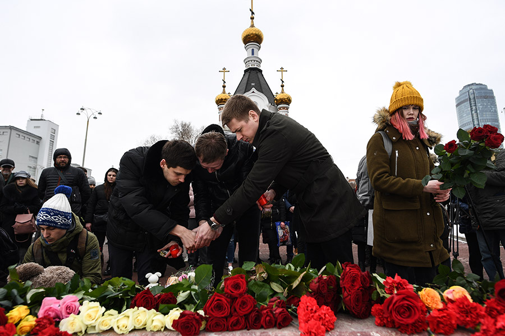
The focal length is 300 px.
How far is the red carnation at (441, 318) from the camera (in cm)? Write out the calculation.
Endpoints: (426, 319), (457, 319)
True span ≈ 12.2 cm
Span in pixels = 457 - 426 = 31 px
Distance = focal length × true span / span in pixels = 300 × 12.2 / 31 = 118.1 cm
